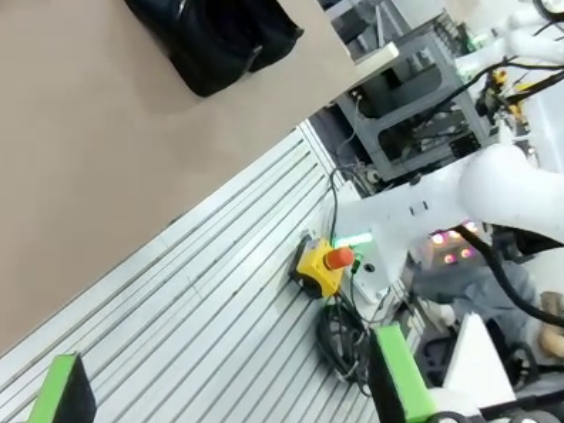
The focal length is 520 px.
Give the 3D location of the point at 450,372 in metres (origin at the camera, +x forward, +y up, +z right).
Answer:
(1.117, -0.368, 0.396)

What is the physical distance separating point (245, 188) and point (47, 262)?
495 millimetres

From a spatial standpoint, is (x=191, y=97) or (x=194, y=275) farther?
(x=194, y=275)

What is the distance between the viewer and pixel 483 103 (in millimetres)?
2604

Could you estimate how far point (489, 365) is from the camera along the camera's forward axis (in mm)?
1268

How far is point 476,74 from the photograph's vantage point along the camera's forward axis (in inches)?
94.77

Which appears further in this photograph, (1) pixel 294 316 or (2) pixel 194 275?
(1) pixel 294 316

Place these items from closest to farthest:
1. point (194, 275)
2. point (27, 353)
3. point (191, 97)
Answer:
1. point (27, 353)
2. point (191, 97)
3. point (194, 275)

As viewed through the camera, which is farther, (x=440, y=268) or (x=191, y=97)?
(x=440, y=268)

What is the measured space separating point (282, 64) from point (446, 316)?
2.212m

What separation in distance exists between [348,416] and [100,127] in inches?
27.70

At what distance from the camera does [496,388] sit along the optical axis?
127.2 centimetres

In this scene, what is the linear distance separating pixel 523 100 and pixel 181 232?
114.21 inches

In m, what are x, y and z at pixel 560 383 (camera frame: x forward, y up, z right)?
(2.477, -0.942, 1.564)

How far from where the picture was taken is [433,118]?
9.349 ft

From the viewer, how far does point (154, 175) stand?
569 mm

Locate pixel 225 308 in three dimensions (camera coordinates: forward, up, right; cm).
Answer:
(78.2, -14.9, -8.5)

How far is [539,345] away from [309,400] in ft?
7.660

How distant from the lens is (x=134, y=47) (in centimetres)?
60.6

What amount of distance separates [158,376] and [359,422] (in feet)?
1.553

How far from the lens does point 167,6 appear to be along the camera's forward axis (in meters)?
0.603

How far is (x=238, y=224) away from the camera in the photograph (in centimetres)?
86.0

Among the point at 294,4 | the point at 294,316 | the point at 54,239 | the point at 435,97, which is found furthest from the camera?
the point at 435,97
